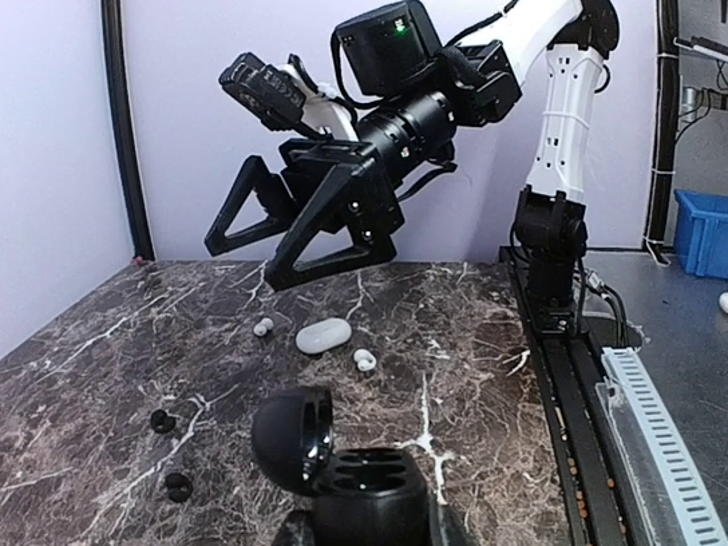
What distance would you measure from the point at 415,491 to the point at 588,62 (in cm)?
54.0

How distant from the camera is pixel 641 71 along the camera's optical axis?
0.633m

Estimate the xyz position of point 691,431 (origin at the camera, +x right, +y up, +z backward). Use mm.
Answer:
(303, -144, -332)

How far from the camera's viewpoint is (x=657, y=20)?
58.3 centimetres

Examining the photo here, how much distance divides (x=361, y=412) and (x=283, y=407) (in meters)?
0.333

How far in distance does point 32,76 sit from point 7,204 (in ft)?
0.720

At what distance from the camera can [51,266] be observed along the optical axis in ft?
2.159

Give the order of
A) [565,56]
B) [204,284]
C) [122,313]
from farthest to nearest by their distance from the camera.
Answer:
[204,284], [122,313], [565,56]

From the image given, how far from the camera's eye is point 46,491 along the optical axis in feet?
1.007

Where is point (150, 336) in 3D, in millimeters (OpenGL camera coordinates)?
(-285, -84, -565)

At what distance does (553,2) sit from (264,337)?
1.673 feet

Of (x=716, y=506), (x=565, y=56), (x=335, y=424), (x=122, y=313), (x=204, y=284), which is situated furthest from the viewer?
(x=204, y=284)

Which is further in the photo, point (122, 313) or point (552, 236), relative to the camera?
point (122, 313)

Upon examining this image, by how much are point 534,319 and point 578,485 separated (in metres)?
0.254

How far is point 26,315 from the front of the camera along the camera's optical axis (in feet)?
1.954

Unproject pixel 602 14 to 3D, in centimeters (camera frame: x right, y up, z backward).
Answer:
(27.3, 29.8, -42.0)

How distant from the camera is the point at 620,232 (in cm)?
74.9

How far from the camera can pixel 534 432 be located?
14.59 inches

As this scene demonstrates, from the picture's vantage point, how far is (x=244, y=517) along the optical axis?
30.3cm

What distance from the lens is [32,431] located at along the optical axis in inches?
14.90

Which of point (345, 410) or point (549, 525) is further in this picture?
point (345, 410)

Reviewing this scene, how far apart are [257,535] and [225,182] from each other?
68.8 cm

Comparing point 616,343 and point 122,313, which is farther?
point 122,313
